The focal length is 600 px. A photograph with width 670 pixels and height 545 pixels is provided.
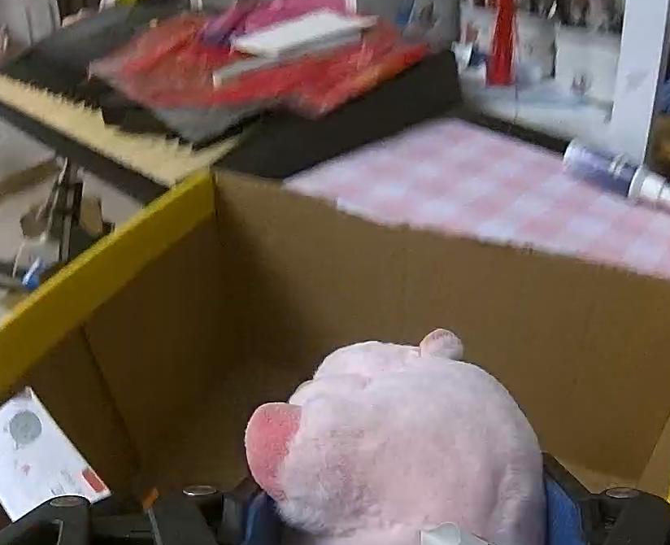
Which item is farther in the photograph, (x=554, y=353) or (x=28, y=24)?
(x=28, y=24)

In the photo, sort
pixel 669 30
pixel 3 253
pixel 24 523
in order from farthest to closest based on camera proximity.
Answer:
pixel 3 253, pixel 669 30, pixel 24 523

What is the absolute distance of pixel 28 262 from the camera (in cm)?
141.1

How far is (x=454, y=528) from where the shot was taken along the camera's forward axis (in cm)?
9.5

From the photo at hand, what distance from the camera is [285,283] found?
303mm

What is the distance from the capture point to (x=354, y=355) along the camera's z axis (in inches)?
5.32

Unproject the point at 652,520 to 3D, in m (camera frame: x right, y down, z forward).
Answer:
(0.047, 0.037, 0.077)

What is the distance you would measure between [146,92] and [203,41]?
0.137m

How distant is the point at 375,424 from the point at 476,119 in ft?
1.941

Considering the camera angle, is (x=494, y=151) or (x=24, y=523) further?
(x=494, y=151)

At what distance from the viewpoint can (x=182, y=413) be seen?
316 millimetres

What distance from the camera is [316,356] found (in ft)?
1.060

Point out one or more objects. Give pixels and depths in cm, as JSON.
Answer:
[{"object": "staple box", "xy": [32, 459], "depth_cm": 16.2}, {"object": "pink plush toy", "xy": [406, 447], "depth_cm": 10.7}]

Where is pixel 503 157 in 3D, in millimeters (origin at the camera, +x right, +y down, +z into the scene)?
(159, -112, 561)

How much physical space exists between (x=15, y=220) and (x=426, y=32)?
197.4 cm

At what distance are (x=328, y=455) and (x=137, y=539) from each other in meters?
0.038

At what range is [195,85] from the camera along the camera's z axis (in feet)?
1.993

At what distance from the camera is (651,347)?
21.5 centimetres
